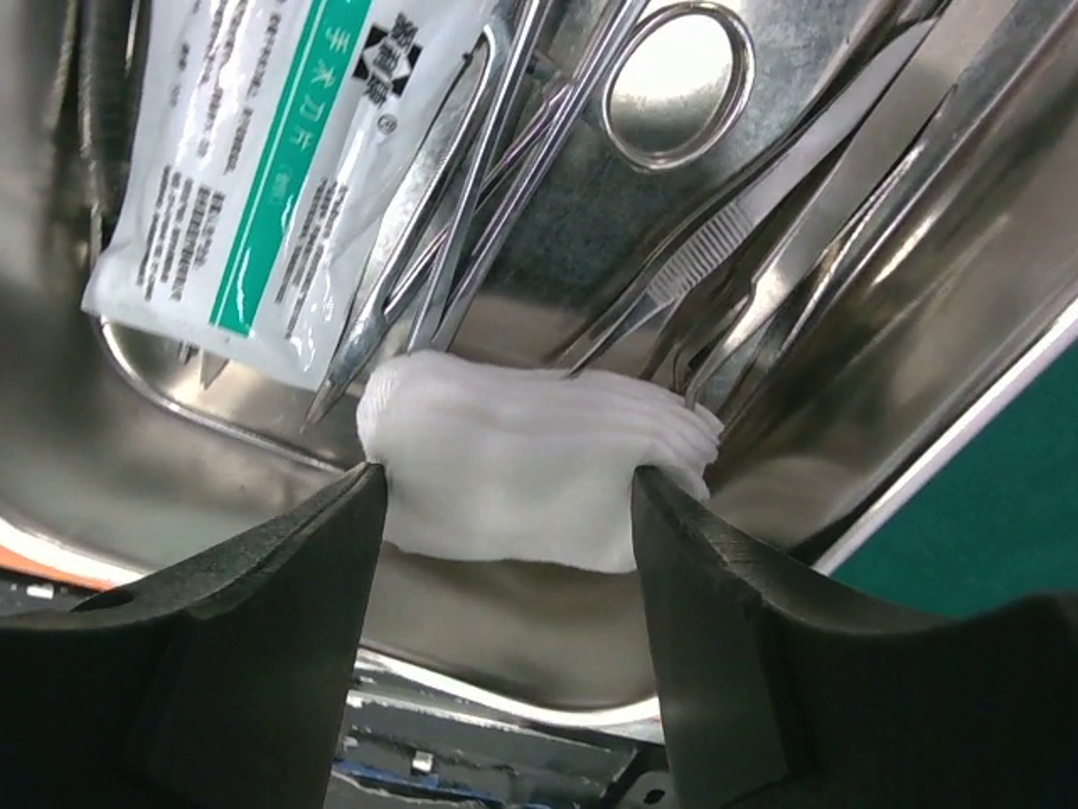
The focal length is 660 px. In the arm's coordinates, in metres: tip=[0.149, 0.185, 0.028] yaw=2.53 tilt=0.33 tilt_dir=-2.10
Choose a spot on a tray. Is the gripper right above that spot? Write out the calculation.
Tray: pixel (504, 624)
Spot straight below the gripper: (505, 486)
Offset right in the picture ≈ -0.001 m
Offset up in the picture ≈ -0.032 m
Picture right, in the arm's axes = (cos(yaw), sin(yaw)) = (cos(2.53), sin(2.53)) = (-0.819, 0.574)
Picture up, in the arm's axes = (-sin(yaw), cos(yaw)) = (-0.574, -0.819)
Move = offset right × picture right + offset up × picture up = -0.001 × (-0.819, 0.574) + (-0.032) × (-0.574, -0.819) = (0.019, 0.026) m
Target = tip + move = (0.149, 0.185) + (0.019, 0.026) = (0.168, 0.211) m
Length of the move = √(0.019² + 0.026²) = 0.032 m
Lined up (within 0.02 m)? 0.032 ≥ 0.02, so no
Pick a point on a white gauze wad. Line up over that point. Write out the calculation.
White gauze wad: pixel (522, 447)
Spot straight below the gripper: (505, 486)
Offset right in the picture ≈ 0.004 m
Offset up in the picture ≈ 0.013 m
Picture right, in the arm's axes = (cos(yaw), sin(yaw)) = (cos(2.53), sin(2.53)) = (-0.819, 0.574)
Picture up, in the arm's axes = (-sin(yaw), cos(yaw)) = (-0.574, -0.819)
Move = offset right × picture right + offset up × picture up = 0.004 × (-0.819, 0.574) + 0.013 × (-0.574, -0.819) = (-0.011, -0.008) m
Target = tip + move = (0.149, 0.185) + (-0.011, -0.008) = (0.138, 0.177) m
Length of the move = √((-0.011)² + (-0.008)²) = 0.014 m
Lined up before the move (within 0.02 m)? 0.014 < 0.02, so yes
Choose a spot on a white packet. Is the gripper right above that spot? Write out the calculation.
White packet: pixel (253, 169)
Spot straight below the gripper: (505, 486)
Offset right in the picture ≈ -0.046 m
Offset up in the picture ≈ 0.067 m
Picture right, in the arm's axes = (cos(yaw), sin(yaw)) = (cos(2.53), sin(2.53)) = (-0.819, 0.574)
Picture up, in the arm's axes = (-sin(yaw), cos(yaw)) = (-0.574, -0.819)
Move = offset right × picture right + offset up × picture up = -0.046 × (-0.819, 0.574) + 0.067 × (-0.574, -0.819) = (-0.001, -0.081) m
Target = tip + move = (0.149, 0.185) + (-0.001, -0.081) = (0.148, 0.104) m
Length of the move = √((-0.001)² + (-0.081)²) = 0.081 m
Lined up (within 0.02 m)? 0.081 ≥ 0.02, so no
